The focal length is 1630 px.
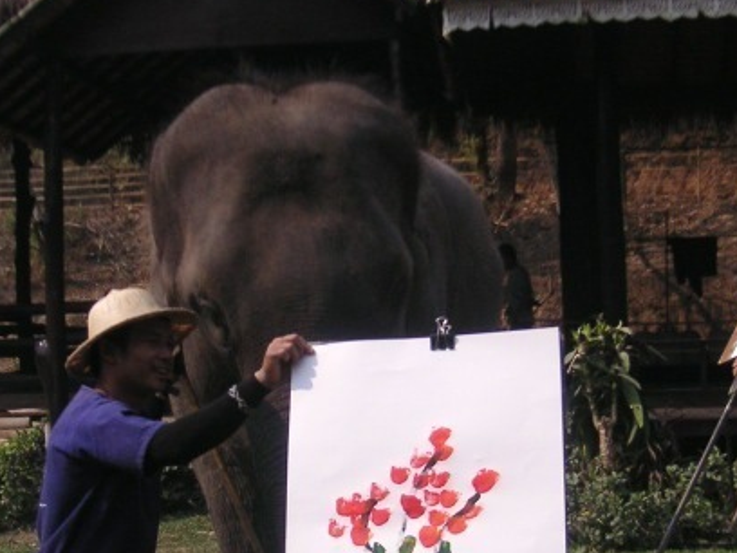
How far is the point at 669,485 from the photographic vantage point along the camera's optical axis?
10672mm

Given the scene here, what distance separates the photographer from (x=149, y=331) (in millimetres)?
3804

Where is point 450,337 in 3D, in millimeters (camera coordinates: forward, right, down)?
(3457, 174, 129)

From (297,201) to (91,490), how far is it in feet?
3.08

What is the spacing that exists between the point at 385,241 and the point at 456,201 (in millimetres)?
2439

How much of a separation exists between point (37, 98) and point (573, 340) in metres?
3.99

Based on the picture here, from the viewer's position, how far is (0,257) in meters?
29.2

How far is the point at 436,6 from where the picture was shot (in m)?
10.8

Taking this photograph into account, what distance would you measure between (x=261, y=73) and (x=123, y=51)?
467 cm

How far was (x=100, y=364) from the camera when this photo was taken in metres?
3.88

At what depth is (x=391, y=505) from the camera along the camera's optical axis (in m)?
3.42

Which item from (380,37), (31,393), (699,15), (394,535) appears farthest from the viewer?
(31,393)

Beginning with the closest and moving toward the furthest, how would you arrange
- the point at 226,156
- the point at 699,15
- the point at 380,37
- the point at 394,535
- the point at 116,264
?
the point at 394,535 < the point at 226,156 < the point at 380,37 < the point at 699,15 < the point at 116,264

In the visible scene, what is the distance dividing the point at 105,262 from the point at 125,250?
1.35 m

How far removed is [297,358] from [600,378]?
24.5 ft

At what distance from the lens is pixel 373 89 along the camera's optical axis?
5092mm

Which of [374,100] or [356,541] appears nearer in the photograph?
[356,541]

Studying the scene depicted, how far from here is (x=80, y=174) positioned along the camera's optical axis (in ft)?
94.2

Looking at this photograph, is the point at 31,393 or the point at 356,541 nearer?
the point at 356,541

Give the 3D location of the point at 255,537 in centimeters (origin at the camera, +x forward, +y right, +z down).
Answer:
(423, -30, 68)

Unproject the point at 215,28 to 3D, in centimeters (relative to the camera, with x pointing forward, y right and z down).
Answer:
(937, -87, -141)

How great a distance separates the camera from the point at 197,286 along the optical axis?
426cm

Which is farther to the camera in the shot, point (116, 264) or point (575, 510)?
point (116, 264)
